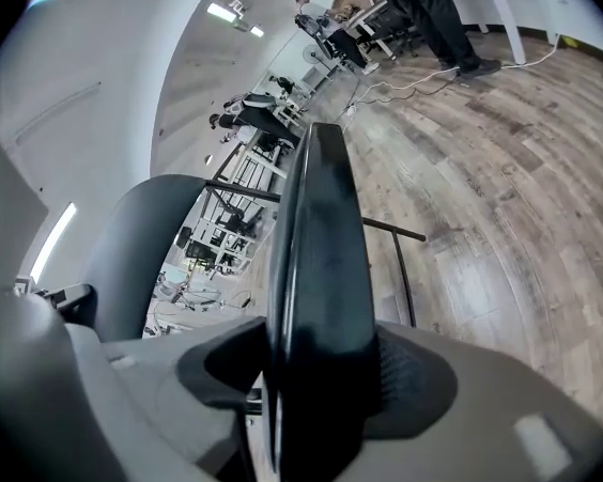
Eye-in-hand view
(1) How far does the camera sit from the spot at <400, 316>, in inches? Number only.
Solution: 20.5
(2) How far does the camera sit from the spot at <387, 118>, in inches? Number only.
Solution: 38.7
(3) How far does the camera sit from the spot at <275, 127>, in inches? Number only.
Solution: 82.9
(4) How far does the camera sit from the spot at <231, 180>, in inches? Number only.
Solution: 90.6
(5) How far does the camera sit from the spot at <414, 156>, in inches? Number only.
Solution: 27.4
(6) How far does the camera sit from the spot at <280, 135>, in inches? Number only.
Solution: 86.9
